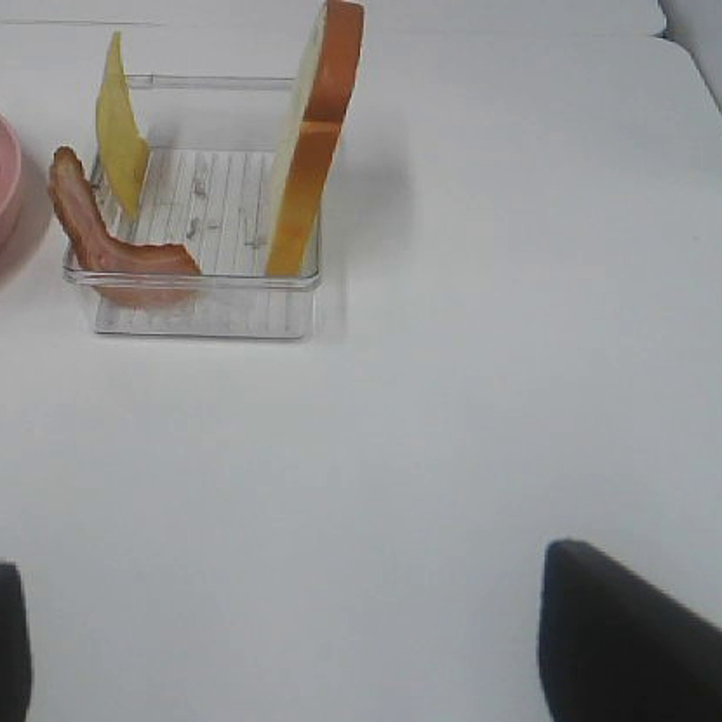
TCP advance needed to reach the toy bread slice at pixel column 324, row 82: 33.2 cm.
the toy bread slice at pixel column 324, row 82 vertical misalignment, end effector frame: 5.9 cm up.
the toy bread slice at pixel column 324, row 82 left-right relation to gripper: Right.
